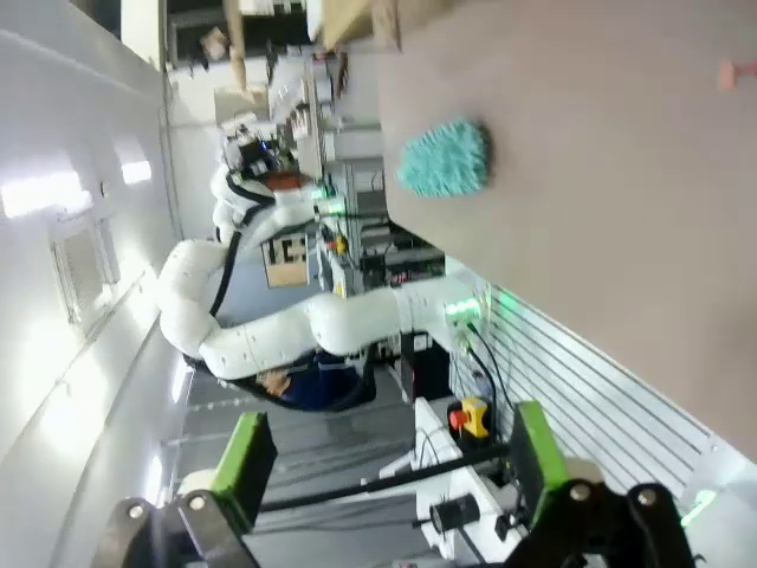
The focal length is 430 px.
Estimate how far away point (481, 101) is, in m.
0.566
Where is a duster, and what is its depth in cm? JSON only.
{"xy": [444, 157], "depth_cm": 64.0}
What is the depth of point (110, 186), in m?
3.111
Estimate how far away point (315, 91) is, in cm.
199.1
